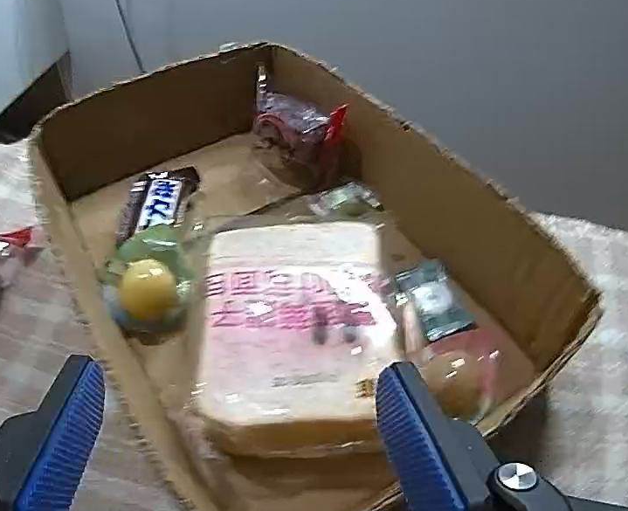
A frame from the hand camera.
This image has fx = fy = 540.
[request] What's the camera's distance to the open cardboard box near [495, 204]?
[reply] ~0.23 m
[request] Report the depth value at the spot at [24, 455].
[reply] ~0.07 m
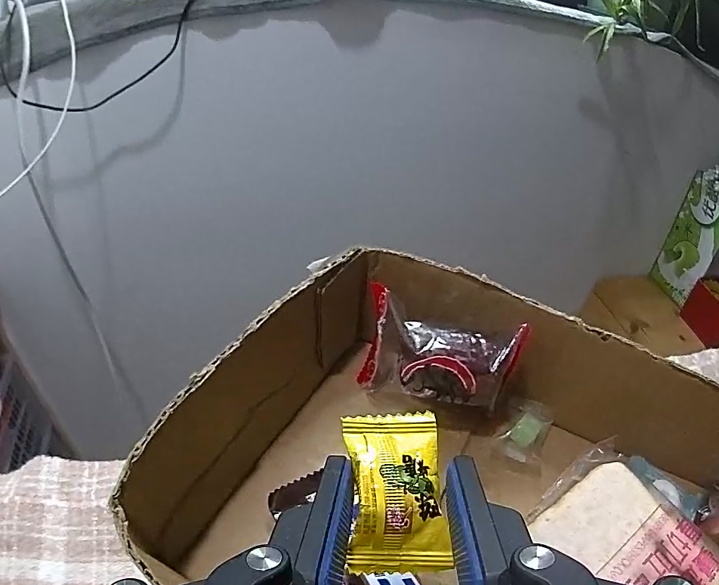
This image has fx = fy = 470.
[request] What's the camera's distance to the yellow packet near [398, 491]?
[reply] ~0.11 m
[request] Report the depth value at the cardboard box near [228, 378].
[reply] ~0.16 m
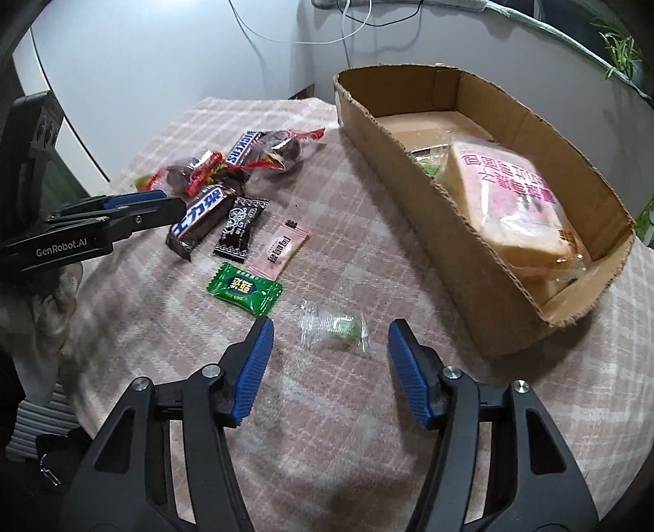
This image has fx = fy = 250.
[request] What's the camera's distance to the green packet near [244, 289]?
[reply] ~0.15 m
[request] Report the depth value at the bread pack near [519, 197].
[reply] ~0.12 m
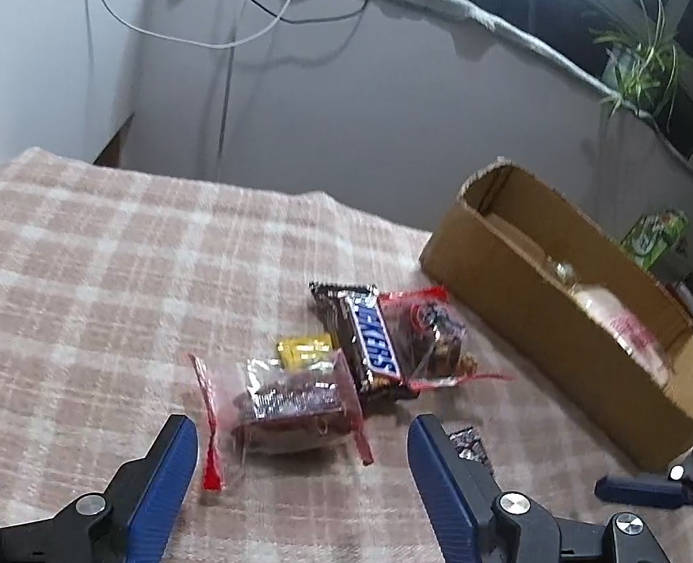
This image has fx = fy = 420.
[request] What's the camera's distance to the small yellow packet near [303, 351]?
[reply] ~0.21 m
[request] Report the depth value at the spot at [85, 448].
[reply] ~0.13 m
